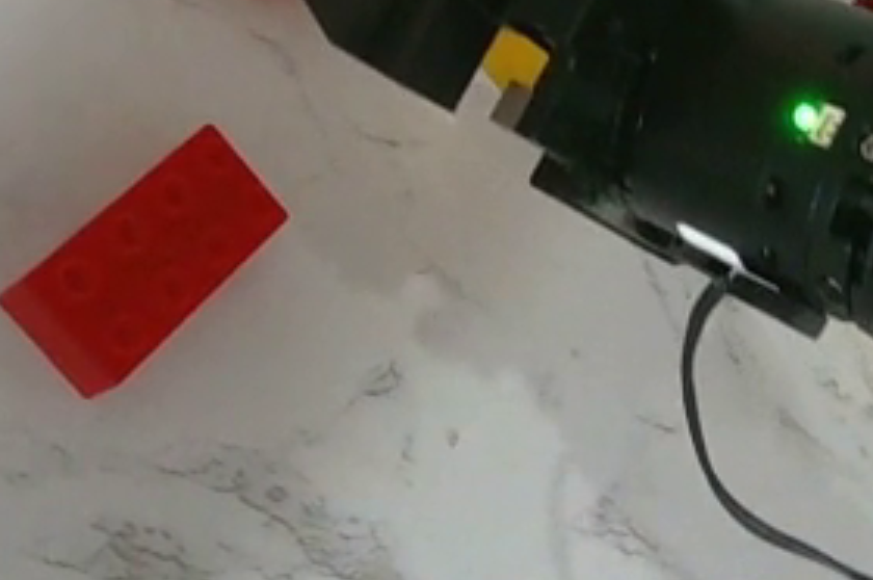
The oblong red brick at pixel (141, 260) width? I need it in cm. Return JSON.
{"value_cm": 3.2}
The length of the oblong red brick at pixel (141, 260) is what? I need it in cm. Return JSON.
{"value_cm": 6.5}
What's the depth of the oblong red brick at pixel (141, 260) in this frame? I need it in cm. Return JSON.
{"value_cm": 27.7}
